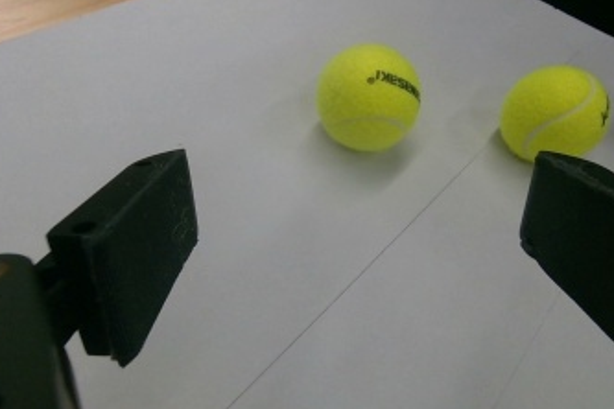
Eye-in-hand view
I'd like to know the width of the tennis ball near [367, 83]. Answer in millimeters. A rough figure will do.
61
